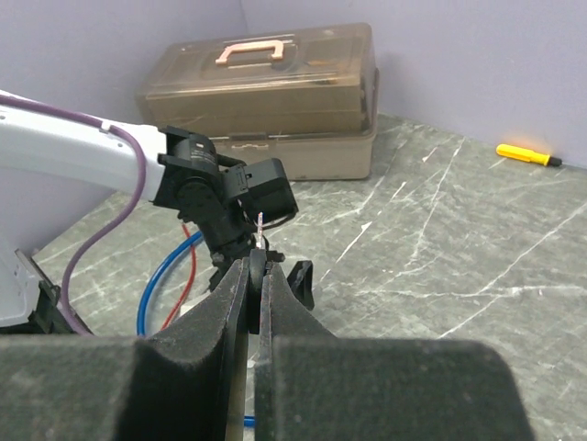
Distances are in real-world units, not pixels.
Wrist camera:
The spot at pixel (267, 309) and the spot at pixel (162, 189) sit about 318 millimeters from each other.
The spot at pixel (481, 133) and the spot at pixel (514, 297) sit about 337 millimeters from each other.
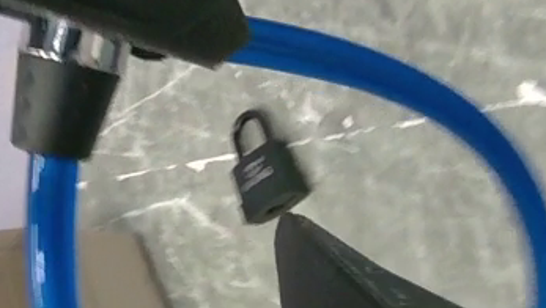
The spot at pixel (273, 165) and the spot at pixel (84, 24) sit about 404 millimeters from each other.
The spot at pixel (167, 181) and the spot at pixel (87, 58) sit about 514 millimeters from each other.
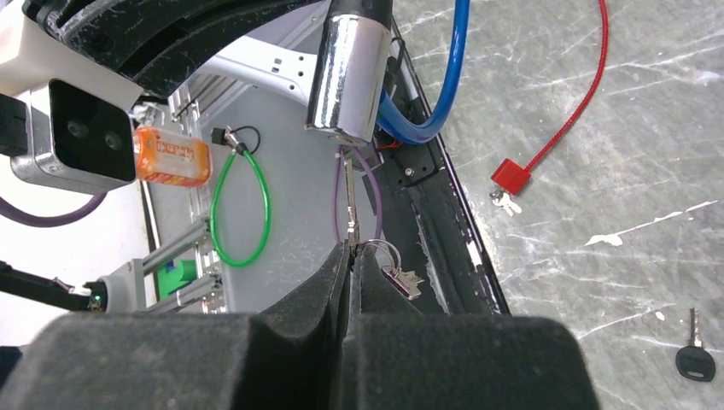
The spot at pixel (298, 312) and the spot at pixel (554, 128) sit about 432 millimeters from each other.
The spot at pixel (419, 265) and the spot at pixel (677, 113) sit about 322 millimeters from each other.
